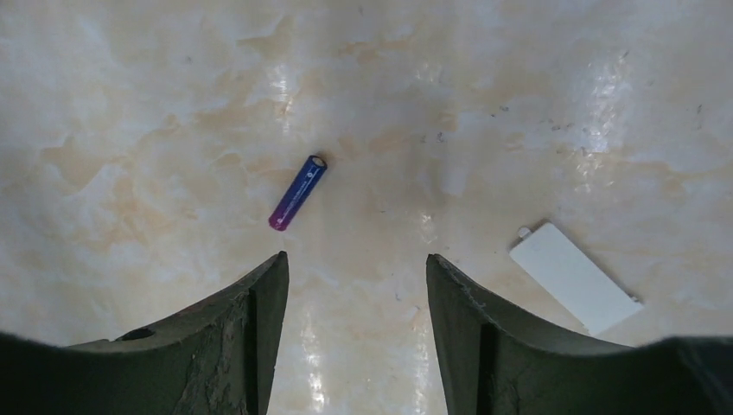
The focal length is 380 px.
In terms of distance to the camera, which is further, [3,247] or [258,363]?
[3,247]

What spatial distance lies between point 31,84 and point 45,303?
167 mm

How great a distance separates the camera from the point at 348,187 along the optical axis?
0.182 metres

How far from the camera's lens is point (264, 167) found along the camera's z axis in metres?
0.188

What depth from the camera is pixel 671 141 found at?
0.468ft

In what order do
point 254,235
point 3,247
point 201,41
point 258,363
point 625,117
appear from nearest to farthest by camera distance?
point 258,363, point 625,117, point 201,41, point 254,235, point 3,247

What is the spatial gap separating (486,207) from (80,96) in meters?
0.218

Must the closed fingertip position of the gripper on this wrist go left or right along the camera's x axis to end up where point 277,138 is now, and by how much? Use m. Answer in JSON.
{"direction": "left", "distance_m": 0.039}

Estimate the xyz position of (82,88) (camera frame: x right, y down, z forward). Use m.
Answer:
(-0.151, -0.064, 0.196)

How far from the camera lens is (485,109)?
154 millimetres

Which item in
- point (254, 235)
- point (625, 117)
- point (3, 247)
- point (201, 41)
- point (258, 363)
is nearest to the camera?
point (258, 363)

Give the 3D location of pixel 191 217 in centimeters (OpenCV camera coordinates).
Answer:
(-10.0, 0.4, 21.2)

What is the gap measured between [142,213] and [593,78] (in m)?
0.238

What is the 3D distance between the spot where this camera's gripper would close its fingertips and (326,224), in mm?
49

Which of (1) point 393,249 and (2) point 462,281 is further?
(1) point 393,249

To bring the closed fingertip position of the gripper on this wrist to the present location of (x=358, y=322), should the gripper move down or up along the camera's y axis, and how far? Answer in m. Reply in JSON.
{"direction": "down", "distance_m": 0.043}

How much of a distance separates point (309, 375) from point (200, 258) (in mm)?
102

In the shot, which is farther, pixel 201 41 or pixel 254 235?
pixel 254 235

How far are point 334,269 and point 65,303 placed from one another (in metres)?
0.217

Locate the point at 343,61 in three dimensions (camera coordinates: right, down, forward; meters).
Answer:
(-0.010, -0.063, 0.160)

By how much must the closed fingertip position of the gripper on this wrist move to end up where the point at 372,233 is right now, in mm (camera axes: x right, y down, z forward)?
(7, -8, 40)

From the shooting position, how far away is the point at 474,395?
0.085 metres

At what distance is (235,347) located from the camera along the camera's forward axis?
8.5 cm

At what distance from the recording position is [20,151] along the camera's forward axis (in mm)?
223

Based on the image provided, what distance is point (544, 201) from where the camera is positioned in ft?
0.534

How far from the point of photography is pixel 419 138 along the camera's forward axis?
0.542ft

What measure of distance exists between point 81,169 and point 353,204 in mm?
165
